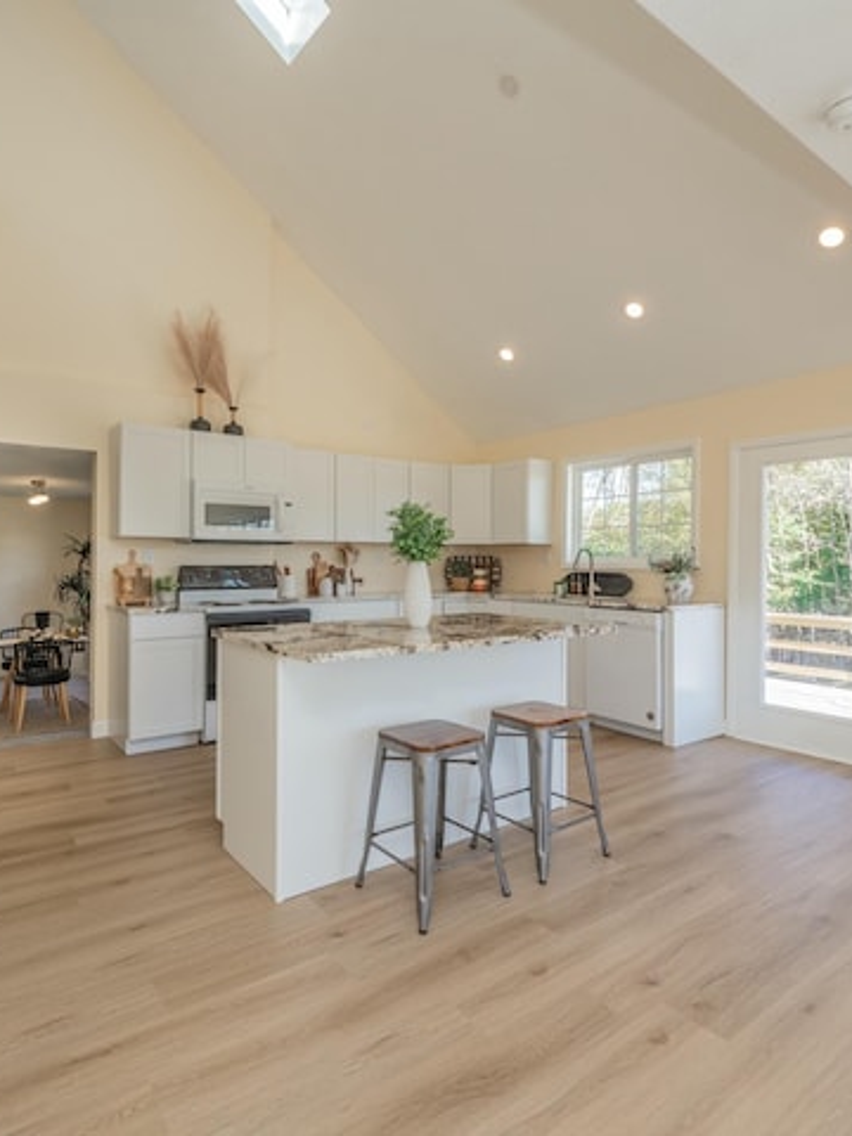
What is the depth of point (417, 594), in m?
2.932
